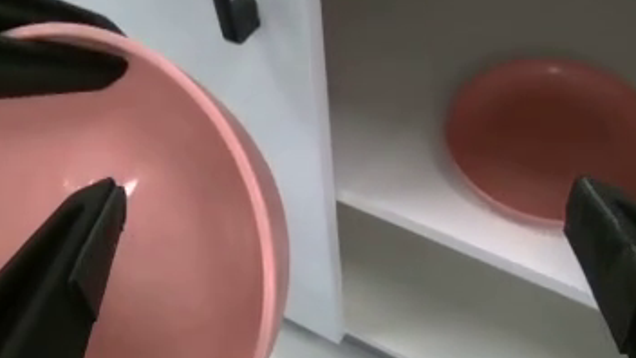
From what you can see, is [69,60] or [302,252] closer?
[69,60]

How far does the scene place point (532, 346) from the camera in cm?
63.5

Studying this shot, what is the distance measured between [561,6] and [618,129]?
0.494 feet

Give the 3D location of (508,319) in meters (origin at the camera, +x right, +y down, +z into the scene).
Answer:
(0.212, 0.158, 0.652)

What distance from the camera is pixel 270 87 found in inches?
14.32

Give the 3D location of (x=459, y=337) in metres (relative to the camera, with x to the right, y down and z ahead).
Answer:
(0.159, 0.179, 0.654)

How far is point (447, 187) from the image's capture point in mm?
454

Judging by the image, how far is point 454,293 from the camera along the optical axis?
0.676 metres

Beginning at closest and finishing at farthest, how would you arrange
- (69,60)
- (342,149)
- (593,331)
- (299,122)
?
1. (69,60)
2. (299,122)
3. (342,149)
4. (593,331)

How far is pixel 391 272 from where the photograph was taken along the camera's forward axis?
0.701 metres

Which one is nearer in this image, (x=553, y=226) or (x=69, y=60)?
(x=69, y=60)

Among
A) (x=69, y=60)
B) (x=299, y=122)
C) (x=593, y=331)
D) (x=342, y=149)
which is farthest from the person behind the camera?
(x=593, y=331)

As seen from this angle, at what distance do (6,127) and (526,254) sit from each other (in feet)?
1.132

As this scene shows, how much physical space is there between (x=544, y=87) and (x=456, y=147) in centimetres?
8.9

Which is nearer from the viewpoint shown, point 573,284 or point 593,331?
point 573,284

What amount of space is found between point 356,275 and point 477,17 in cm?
32.6

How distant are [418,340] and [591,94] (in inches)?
13.00

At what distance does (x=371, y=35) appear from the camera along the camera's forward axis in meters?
0.541

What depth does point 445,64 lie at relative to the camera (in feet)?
1.689

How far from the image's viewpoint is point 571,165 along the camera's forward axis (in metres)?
0.433

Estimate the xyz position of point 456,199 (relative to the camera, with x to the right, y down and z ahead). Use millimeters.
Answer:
(104, 17, 448)

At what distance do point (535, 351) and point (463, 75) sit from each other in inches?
12.72

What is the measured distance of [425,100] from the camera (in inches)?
19.60
